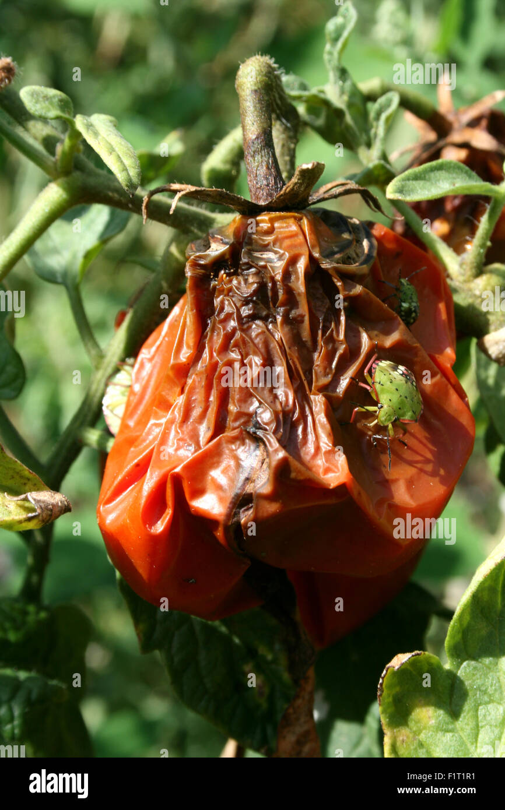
Input: Guess the length of the tomato stem seen at column 266, row 127. (Unit: inches)
Output: 0.7 inches
Input: Please work out how wide the rotting tomato seen at column 286, row 430 is. (Unit: inches)
Output: 2.0 inches
Input: What's the physical length of the dried sepal seen at column 278, row 203, in inches?
Output: 1.1 inches
